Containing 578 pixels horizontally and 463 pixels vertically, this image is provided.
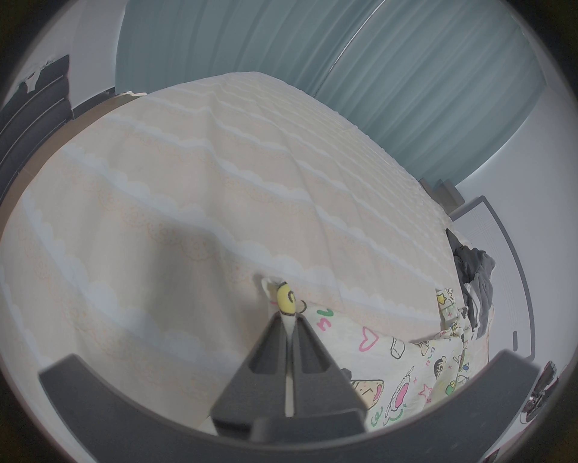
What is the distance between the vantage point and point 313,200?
0.583 ft

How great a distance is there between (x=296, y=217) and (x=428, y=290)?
29.1 cm

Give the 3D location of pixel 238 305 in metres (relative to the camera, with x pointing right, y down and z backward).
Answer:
(-0.031, 0.046, -0.089)

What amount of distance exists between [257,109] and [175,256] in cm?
30.5

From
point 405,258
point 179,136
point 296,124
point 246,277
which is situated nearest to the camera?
point 246,277

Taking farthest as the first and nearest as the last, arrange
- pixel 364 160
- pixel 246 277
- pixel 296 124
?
1. pixel 364 160
2. pixel 296 124
3. pixel 246 277

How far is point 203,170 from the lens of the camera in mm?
128

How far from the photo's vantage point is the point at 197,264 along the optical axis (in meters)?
0.090

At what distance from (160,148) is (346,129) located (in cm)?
62.4

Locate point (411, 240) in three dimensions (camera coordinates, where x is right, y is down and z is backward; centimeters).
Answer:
(25.9, 1.8, -27.7)

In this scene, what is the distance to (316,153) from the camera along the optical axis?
0.826 ft

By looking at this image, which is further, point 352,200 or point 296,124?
point 296,124

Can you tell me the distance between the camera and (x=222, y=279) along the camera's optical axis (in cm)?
9.2

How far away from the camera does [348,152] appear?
1.162 ft

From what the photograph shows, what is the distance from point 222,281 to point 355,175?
0.972 ft

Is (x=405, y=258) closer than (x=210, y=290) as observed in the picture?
No

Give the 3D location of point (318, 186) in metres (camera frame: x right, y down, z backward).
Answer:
(0.040, -0.059, -0.198)

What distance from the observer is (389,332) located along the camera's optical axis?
0.132 metres

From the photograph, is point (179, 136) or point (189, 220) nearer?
point (189, 220)

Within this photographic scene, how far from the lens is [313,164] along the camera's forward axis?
0.743 feet

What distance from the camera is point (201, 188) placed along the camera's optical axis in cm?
11.8

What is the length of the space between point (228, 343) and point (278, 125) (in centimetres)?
31.3

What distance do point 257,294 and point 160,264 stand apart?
0.216 ft
